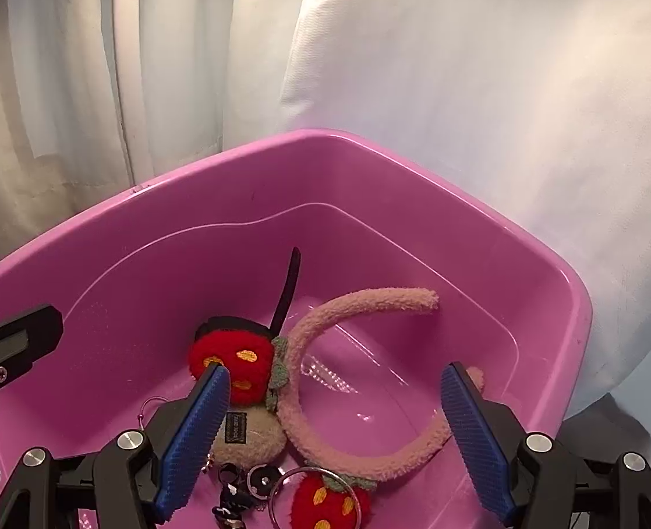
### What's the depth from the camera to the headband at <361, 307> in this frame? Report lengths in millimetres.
It's roughly 265 mm from the lens.

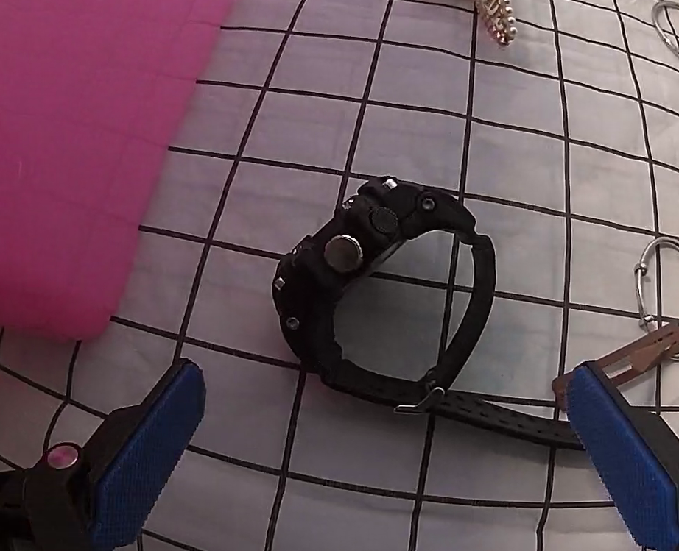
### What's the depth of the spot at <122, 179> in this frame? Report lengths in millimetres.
It's roughly 147 mm from the lens.

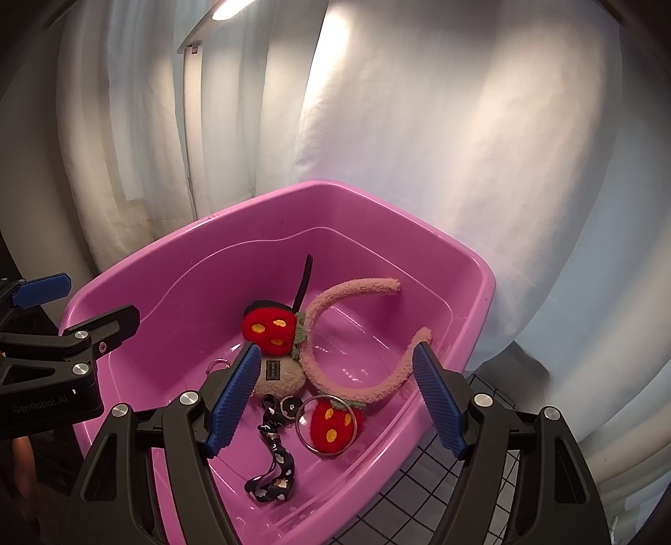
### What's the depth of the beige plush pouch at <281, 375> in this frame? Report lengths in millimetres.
It's roughly 270 mm from the lens.

